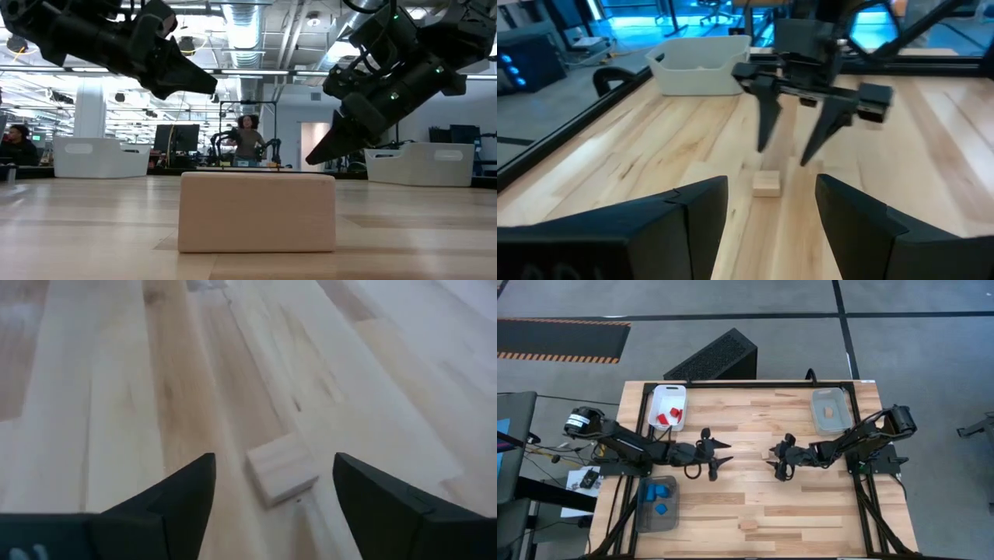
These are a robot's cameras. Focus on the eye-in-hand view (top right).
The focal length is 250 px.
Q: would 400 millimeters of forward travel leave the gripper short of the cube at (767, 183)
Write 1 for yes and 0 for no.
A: 0
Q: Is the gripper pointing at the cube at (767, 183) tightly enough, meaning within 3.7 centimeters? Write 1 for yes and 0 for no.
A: 0
